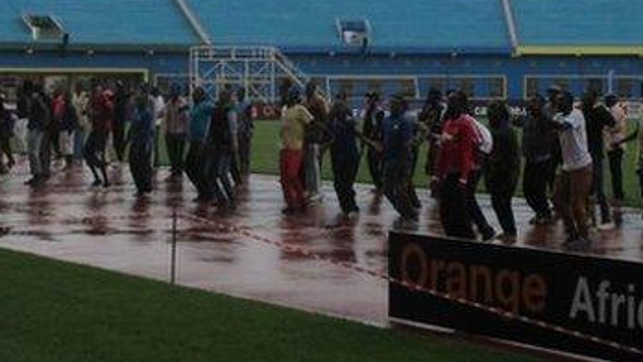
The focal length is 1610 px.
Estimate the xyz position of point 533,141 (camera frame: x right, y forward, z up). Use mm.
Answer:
(2643, 20029, 497)

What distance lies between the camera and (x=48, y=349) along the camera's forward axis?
11887 mm

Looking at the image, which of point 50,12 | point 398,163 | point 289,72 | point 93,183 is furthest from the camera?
point 50,12

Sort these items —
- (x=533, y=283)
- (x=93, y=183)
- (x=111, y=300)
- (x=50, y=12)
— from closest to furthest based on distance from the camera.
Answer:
(x=533, y=283) → (x=111, y=300) → (x=93, y=183) → (x=50, y=12)

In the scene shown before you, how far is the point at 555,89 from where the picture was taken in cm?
1911

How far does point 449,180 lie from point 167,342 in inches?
257

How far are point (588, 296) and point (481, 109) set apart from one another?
60.7m

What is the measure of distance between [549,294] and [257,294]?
432 cm

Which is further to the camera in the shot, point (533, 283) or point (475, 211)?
point (475, 211)

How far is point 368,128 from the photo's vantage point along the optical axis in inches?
1026

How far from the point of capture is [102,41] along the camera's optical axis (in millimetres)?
77475

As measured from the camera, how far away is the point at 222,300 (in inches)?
576

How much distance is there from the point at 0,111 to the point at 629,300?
2341cm

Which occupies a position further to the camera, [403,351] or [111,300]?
[111,300]

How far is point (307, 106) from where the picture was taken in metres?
24.8

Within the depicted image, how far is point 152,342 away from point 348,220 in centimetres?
1080

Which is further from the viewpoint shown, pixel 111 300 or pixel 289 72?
pixel 289 72

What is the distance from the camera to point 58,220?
2303 centimetres

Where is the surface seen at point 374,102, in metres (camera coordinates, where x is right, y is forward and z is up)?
(0.85, 26.00, 1.27)

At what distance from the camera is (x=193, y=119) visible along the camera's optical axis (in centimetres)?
2556

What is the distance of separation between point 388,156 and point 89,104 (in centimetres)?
1235

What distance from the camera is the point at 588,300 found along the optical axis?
37.1 ft

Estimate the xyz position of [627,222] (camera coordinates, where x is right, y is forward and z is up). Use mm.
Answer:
(4216, 22050, -572)
